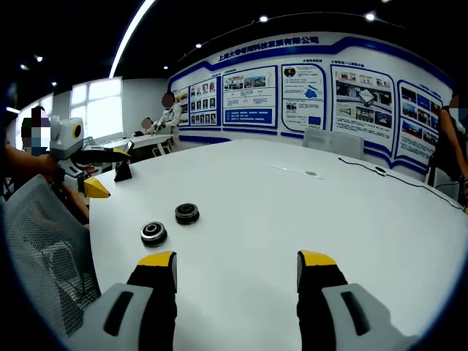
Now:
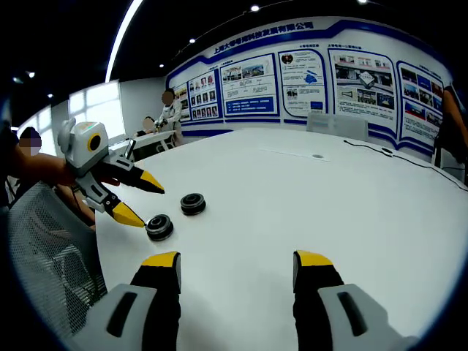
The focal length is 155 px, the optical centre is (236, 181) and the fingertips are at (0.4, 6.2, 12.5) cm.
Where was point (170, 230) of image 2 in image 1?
[164, 237]
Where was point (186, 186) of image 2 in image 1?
[181, 193]
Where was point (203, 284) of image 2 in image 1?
[195, 291]
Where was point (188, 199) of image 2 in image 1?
[182, 208]
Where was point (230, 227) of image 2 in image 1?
[223, 238]
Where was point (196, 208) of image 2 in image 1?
[190, 218]
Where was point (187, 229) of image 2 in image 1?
[181, 237]
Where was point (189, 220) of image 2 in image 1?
[183, 229]
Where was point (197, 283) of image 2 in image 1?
[189, 292]
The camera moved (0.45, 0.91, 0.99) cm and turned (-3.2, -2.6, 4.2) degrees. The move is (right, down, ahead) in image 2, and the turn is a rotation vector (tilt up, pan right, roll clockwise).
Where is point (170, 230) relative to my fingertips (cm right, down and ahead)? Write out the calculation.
Same point in image 1: (164, 237)
Lens distortion: too large to triangulate
Estimated depth ~ 19.7 cm
Right of the camera ~ -9.4 cm
Down from the camera ~ 6.9 cm
From the fingertips = (right, down, depth) - fingertips = (-9.4, 6.9, 19.7) - (0.4, 6.2, 12.5) = (-9.8, 0.7, 7.2) cm
If I closed now, would that point be between the fingertips? no
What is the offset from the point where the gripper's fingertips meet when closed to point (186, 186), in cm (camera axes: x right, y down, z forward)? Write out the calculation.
Same point in image 1: (181, 193)
Lens distortion: small
Without the rotation = (181, 193) rotated by (3.2, 2.6, -4.2) degrees = (190, 188)
Shift in x = 190 - 186 = 4 px, too small to triangulate
Estimated depth ~ 34.6 cm
Right of the camera ~ -11.6 cm
Down from the camera ~ 1.1 cm
From the fingertips = (right, down, depth) - fingertips = (-11.6, 1.1, 34.6) - (0.4, 6.2, 12.5) = (-12.0, -5.1, 22.1) cm
If I closed now, would that point be between the fingertips? no
